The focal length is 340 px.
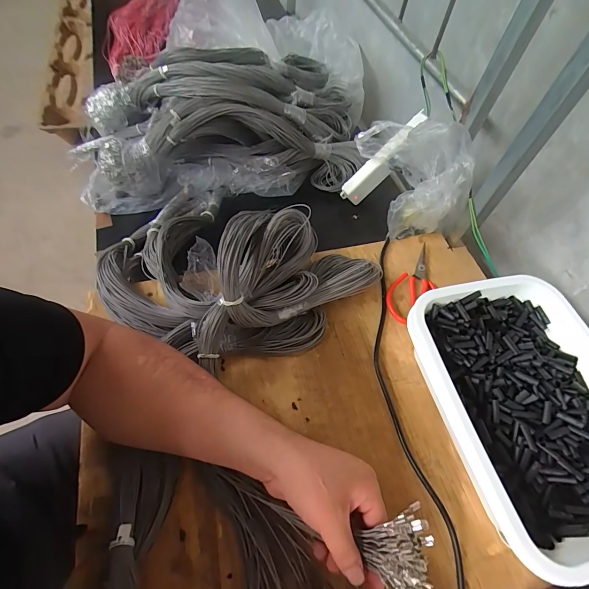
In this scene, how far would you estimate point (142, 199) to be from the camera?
645 mm

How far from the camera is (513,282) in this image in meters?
0.44

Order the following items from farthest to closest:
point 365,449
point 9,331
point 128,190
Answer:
point 128,190, point 365,449, point 9,331

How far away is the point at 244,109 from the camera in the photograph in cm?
58.1

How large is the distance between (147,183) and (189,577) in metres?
0.58

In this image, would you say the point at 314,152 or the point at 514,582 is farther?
the point at 314,152

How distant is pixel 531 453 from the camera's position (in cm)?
37.7

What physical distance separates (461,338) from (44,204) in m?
1.83

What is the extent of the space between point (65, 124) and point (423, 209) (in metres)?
1.77

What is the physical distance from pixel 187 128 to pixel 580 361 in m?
0.67

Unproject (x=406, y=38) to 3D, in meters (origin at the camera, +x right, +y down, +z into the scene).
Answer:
(0.205, -0.469, 0.628)

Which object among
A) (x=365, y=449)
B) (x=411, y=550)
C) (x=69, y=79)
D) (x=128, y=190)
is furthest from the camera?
(x=69, y=79)

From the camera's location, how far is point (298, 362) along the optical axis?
0.46 metres

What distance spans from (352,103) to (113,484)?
81.8 centimetres

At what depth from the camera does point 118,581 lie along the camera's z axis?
306 mm

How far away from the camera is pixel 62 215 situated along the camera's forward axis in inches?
61.05

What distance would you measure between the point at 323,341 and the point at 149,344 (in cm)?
22.4

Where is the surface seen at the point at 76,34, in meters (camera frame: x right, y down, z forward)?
(-1.308, -1.562, 2.052)

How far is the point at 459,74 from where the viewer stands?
0.61 metres

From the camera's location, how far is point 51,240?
4.986ft

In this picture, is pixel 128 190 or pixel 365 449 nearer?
pixel 365 449

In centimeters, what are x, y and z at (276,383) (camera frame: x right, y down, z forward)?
(-2.4, 11.6, 44.5)
